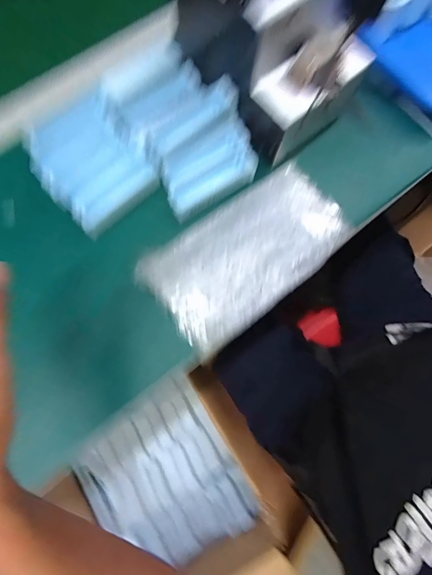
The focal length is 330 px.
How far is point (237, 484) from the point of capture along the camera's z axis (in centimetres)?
75.6

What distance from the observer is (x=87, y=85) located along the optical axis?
0.379 m

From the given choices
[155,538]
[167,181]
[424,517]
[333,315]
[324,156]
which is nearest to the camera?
[424,517]

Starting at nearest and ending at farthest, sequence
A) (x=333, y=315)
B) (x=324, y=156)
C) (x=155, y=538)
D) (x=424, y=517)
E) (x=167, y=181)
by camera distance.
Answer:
(x=424, y=517) → (x=167, y=181) → (x=324, y=156) → (x=333, y=315) → (x=155, y=538)

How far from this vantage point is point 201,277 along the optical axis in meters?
0.368

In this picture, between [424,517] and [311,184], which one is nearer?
[424,517]

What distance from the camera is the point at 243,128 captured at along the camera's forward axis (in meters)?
0.367

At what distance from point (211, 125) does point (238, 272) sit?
167 mm

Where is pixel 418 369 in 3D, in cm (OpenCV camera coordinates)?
(20.1, 8.1, 32.3)

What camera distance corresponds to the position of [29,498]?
0.220m

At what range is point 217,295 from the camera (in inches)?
14.31

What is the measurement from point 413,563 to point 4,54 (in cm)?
85.2

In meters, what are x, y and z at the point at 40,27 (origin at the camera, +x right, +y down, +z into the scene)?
(-0.321, -0.476, 0.600)

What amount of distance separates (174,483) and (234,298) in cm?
61.4

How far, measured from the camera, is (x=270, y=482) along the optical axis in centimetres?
60.1

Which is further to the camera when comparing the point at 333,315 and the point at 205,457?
the point at 205,457

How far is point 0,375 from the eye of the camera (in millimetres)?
190

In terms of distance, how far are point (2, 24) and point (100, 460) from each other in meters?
0.878

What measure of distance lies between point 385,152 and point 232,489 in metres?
0.743

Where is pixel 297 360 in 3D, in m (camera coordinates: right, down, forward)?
(0.140, 0.126, 0.560)

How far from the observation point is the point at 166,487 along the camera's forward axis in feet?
2.511

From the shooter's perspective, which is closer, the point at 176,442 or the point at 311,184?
the point at 311,184

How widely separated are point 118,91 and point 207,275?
0.789 ft
